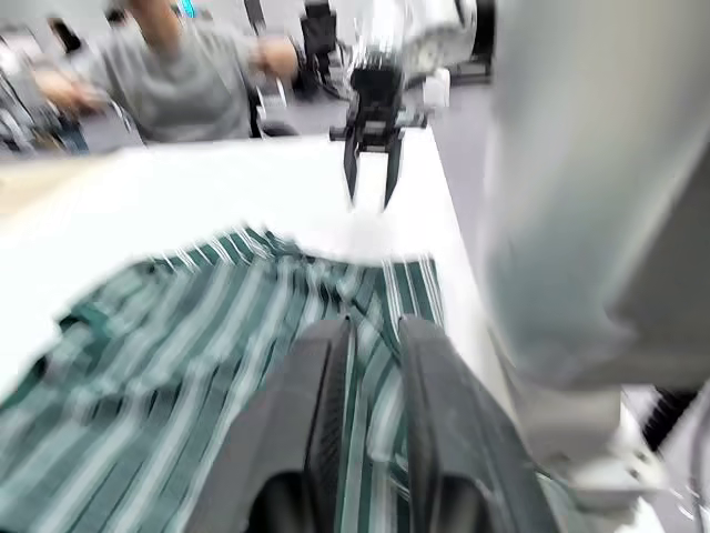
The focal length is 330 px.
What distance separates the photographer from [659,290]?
12.3 centimetres

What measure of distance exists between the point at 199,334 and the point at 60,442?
0.377 feet

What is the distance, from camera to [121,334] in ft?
1.01

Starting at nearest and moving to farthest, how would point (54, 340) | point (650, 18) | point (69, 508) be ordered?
point (650, 18) → point (69, 508) → point (54, 340)

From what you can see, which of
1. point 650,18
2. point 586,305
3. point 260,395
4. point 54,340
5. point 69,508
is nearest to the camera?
point 260,395

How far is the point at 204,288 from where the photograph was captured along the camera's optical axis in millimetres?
355

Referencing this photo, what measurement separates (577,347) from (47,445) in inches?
13.28

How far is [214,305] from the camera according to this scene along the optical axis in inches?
13.04

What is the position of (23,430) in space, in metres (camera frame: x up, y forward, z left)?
(-0.101, 0.236, 0.243)

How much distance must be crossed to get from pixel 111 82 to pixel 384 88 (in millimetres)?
989

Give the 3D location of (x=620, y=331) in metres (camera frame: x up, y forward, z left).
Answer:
(-0.017, 0.137, -0.105)

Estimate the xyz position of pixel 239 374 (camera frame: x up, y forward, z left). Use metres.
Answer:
(-0.067, 0.266, 0.098)

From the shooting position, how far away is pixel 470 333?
0.29 m

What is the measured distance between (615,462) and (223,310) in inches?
15.31

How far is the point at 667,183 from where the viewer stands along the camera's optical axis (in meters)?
0.10

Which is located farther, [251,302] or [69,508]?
[251,302]

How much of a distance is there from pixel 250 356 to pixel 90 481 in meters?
0.12

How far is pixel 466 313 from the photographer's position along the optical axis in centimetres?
30.9

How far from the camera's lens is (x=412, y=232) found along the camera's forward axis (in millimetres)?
431

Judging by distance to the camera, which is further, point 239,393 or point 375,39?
point 375,39

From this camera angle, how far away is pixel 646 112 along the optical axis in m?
0.10

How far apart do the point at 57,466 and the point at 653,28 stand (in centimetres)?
36.1

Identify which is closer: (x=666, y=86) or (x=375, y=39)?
(x=666, y=86)
